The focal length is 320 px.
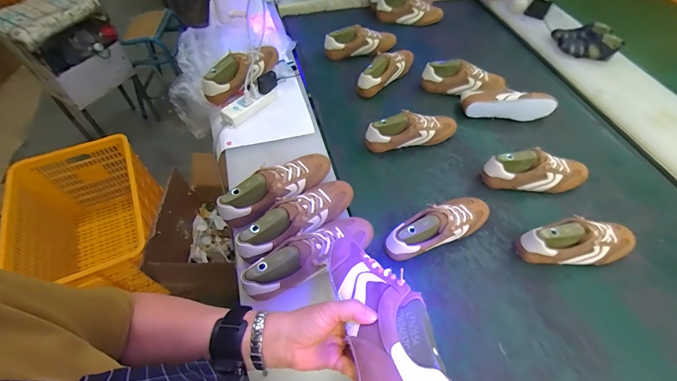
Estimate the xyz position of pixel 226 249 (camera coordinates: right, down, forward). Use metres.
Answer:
(-0.523, 0.274, 1.478)

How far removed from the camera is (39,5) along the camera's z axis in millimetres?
1406

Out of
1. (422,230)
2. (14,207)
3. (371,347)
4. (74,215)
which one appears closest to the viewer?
(371,347)

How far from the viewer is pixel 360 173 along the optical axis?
825 mm

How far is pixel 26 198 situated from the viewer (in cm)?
138.5

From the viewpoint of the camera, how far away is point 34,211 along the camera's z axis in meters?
1.41

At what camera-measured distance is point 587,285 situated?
66.7cm

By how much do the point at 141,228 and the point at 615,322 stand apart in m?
1.36

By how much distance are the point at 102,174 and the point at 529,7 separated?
77.70 inches

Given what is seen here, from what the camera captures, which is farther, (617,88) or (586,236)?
(617,88)

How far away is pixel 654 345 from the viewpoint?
601 millimetres

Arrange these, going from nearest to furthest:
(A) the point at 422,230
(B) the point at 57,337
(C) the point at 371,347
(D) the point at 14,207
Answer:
(B) the point at 57,337 → (C) the point at 371,347 → (A) the point at 422,230 → (D) the point at 14,207

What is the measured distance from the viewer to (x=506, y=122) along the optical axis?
0.95m

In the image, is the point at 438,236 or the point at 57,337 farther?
the point at 438,236

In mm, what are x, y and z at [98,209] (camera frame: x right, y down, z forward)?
(-1193, 93, 1575)

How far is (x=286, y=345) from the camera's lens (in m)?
0.34

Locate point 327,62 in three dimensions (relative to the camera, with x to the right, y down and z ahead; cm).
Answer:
(-3.7, -44.6, 110.0)

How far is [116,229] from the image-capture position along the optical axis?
1.55m

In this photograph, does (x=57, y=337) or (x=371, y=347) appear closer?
(x=57, y=337)

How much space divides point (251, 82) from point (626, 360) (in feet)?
3.38

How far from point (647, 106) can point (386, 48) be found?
78.9 cm

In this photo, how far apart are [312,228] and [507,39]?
3.818 ft

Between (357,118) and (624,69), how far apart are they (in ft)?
2.84
